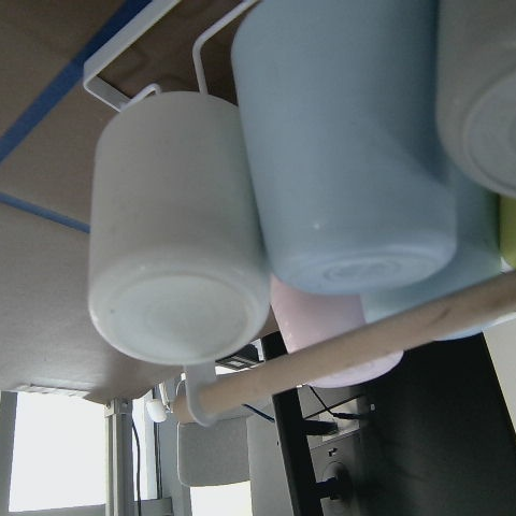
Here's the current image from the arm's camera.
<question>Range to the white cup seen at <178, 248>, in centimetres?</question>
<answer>Its depth is about 14.1 cm.</answer>
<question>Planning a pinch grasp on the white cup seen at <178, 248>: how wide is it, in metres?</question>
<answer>That'd be about 0.053 m.</answer>
